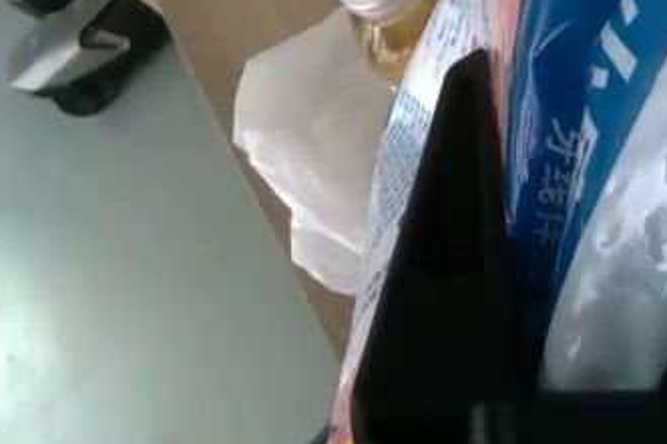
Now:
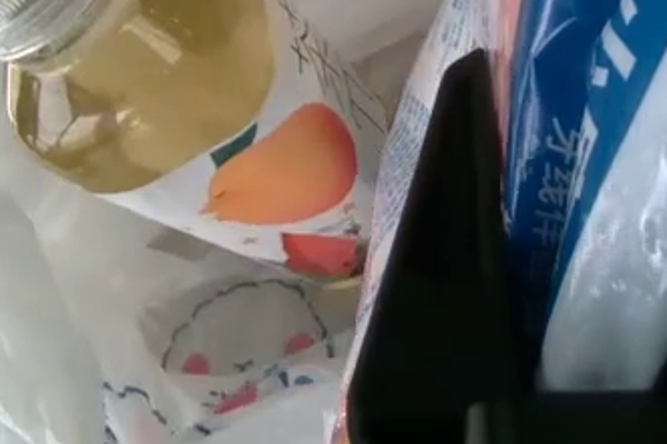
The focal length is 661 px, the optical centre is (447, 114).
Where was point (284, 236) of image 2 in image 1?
hidden
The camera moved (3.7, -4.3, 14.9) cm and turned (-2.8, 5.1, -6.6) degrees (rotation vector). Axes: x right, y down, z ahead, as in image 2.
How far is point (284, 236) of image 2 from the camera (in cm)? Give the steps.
Match in image 1: hidden, so can't triangulate
Depth ≈ 18.6 cm
